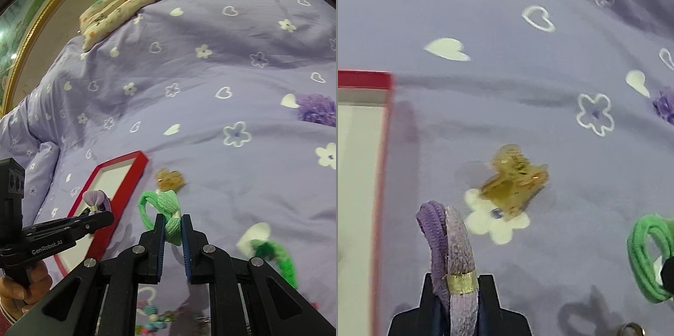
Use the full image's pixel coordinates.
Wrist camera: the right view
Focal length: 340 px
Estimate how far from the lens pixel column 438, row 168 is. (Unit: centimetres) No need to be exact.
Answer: ~22 cm
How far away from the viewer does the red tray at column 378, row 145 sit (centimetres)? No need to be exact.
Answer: ~21 cm
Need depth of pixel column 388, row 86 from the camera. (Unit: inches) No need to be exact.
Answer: ~9 in
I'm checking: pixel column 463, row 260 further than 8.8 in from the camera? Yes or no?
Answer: No
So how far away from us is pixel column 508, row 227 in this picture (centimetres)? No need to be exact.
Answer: ~21 cm
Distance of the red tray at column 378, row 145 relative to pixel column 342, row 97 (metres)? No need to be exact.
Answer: ~0.05 m
